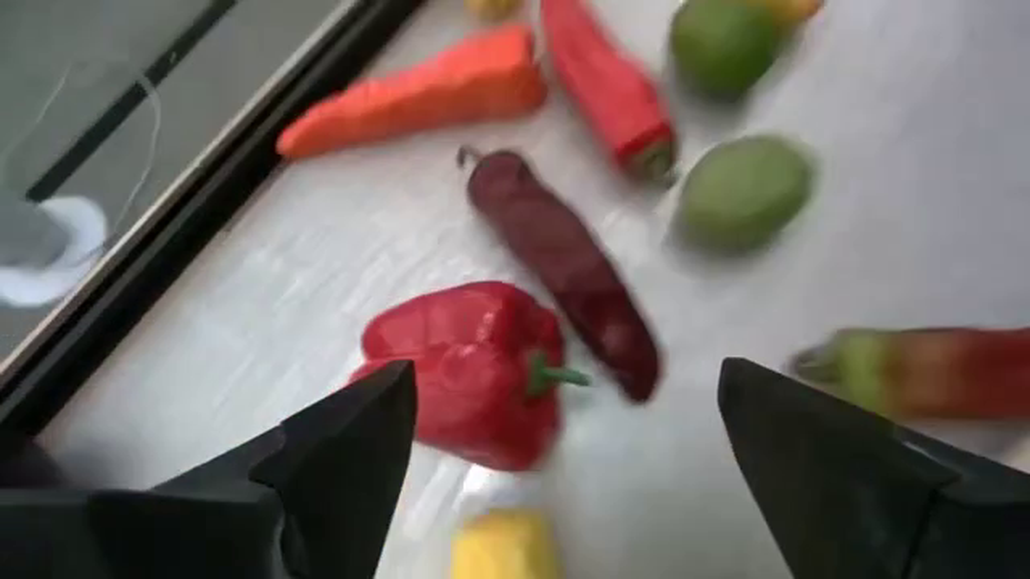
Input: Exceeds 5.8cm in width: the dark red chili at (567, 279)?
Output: No.
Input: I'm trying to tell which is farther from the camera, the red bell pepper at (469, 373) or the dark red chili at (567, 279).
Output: The dark red chili.
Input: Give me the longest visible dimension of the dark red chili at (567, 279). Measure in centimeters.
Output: 12.9cm.
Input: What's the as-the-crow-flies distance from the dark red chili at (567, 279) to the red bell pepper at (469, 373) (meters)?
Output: 0.061m.
